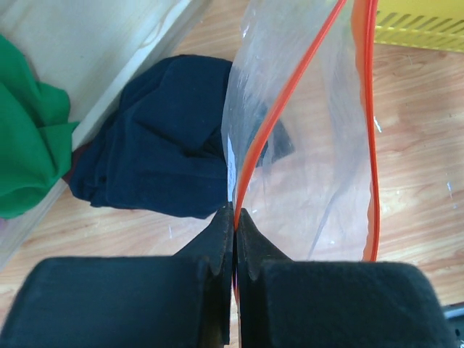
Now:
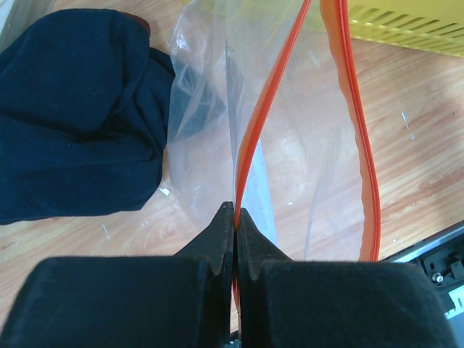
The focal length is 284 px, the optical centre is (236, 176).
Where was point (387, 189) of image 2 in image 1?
[424, 248]
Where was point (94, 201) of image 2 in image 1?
[178, 204]
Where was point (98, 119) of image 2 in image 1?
[200, 141]
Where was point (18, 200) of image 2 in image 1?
[131, 191]
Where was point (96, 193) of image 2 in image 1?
[182, 198]
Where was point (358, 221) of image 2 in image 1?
hidden
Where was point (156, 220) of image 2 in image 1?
hidden
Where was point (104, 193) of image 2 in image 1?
[187, 199]
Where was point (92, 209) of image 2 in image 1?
[174, 210]
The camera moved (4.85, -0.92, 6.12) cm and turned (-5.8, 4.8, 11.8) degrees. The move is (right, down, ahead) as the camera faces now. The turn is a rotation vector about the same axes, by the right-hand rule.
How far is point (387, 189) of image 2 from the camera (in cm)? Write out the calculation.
In image 1: (424, 248)
Lens distortion: small
With the camera's turn undone = (424, 248) rotated by (5.8, -4.8, -11.8) degrees = (396, 181)
Shift in x = 396 - 387 = 9 px, too small to triangulate
Depth by eye ≈ 39.1 cm
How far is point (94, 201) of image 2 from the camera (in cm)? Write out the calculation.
In image 1: (178, 204)
Lens distortion: small
With the camera's turn undone = (178, 204) rotated by (5.8, -4.8, -11.8) degrees = (158, 189)
Shift in x = 158 - 94 = 64 px
Pixels from centre = 158 - 236 = -78 px
Depth = (focal length * move right - pixels from centre * move ahead) / shift = (284 * 4.85 - (-78) * 6.12) / 64 = (1377.4 - (-477.36)) / 64 = 1854.76 / 64 = 29.0 cm
